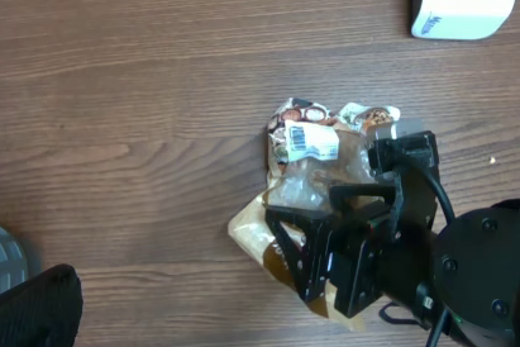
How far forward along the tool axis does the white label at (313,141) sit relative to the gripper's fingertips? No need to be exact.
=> ~28 centimeters
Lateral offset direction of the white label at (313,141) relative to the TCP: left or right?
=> Right
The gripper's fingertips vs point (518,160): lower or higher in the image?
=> Lower
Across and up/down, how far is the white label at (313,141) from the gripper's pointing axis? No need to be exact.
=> Right by 2 centimeters and down by 9 centimeters
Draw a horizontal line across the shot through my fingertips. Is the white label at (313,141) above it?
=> Yes
